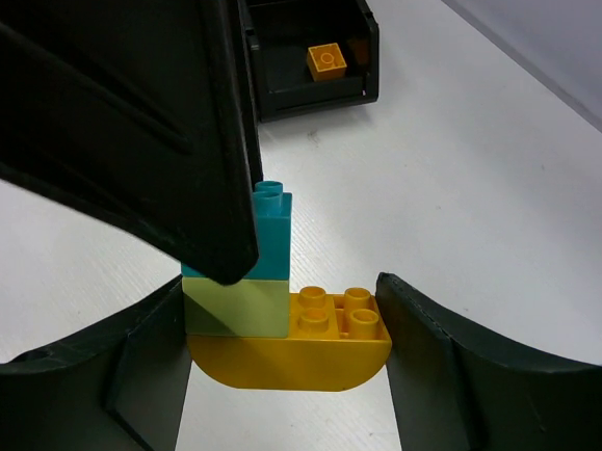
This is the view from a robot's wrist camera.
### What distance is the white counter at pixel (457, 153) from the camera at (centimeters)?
43

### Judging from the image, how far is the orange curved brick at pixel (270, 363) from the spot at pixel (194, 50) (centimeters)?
9

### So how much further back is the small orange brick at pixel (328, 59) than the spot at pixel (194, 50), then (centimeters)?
35

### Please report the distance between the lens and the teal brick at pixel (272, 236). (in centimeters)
11

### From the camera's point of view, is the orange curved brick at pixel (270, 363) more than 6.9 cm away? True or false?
true

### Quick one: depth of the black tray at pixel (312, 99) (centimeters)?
38

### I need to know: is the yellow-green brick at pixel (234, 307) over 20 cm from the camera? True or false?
false

